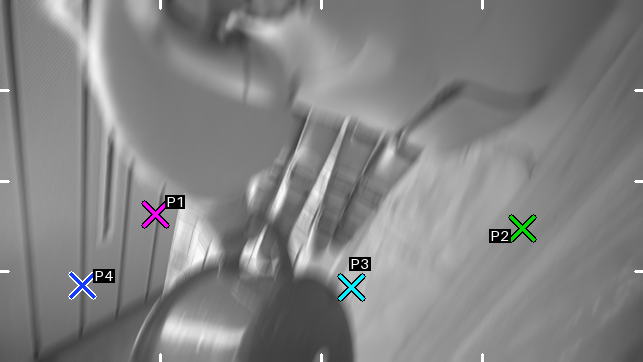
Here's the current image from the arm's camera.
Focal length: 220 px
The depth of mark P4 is 1.51 m.
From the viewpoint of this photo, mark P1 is 1.70 m away.
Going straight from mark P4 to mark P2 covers 2.30 m.
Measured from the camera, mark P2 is 0.29 m away.
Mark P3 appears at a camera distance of 0.53 m.
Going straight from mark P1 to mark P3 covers 1.76 m.
